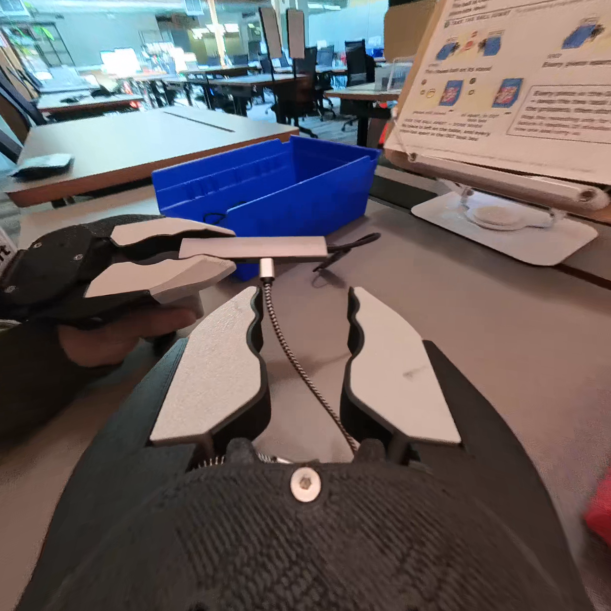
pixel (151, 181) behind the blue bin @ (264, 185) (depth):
6.7 inches
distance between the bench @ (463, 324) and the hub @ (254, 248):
9.1 inches
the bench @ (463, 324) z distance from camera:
10.7 inches
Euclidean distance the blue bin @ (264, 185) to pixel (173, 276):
15.9 inches
